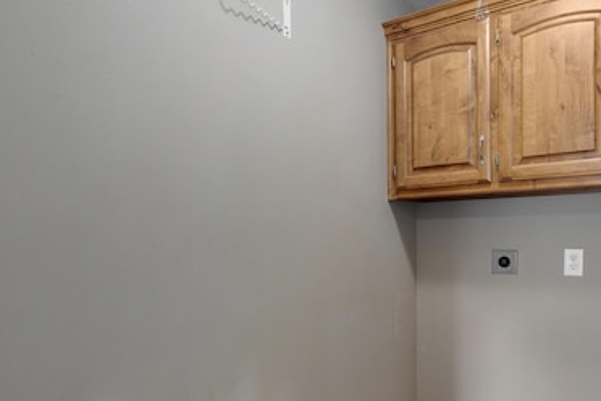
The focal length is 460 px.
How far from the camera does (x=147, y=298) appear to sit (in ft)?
4.24

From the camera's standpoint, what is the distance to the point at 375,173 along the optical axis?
2267 millimetres

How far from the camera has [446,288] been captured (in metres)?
2.43

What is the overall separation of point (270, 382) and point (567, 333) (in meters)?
1.43

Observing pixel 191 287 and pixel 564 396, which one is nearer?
pixel 191 287

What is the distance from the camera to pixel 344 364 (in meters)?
1.99

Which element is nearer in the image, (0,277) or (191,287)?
(0,277)

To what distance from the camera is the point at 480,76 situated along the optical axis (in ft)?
6.70

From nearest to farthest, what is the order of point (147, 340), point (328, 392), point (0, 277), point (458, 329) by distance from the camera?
point (0, 277)
point (147, 340)
point (328, 392)
point (458, 329)

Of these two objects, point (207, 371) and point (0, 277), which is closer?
point (0, 277)

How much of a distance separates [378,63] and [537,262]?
48.9 inches

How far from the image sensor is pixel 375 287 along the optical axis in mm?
2213

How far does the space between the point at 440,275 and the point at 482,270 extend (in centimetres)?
23

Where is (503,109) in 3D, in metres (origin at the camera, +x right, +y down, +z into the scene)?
(0.87, -0.38, 1.98)

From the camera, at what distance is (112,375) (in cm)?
119

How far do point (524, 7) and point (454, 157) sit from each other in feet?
2.14

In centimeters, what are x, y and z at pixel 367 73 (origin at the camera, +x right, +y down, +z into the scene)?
(33, -59, 226)

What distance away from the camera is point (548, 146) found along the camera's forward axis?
1848 mm

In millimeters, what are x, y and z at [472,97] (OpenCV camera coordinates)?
(765, -445, 2060)

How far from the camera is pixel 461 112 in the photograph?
2091 mm

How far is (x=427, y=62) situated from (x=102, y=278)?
5.70 ft

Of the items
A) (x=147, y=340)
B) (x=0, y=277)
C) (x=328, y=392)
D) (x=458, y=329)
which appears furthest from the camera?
(x=458, y=329)

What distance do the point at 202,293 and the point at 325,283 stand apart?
0.64 m
